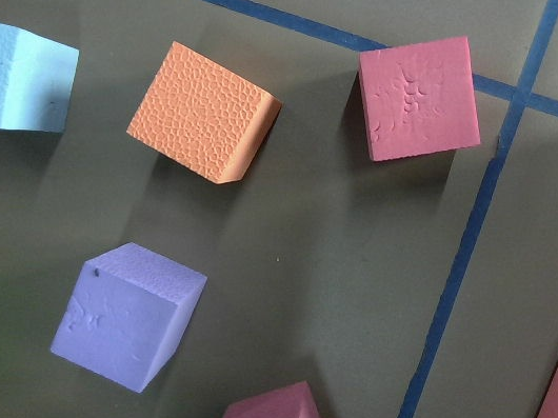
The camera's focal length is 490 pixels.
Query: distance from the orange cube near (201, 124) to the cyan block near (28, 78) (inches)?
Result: 4.5in
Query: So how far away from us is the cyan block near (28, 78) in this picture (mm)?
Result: 293mm
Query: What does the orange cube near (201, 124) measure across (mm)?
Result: 76mm
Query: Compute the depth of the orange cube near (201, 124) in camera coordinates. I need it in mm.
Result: 274mm
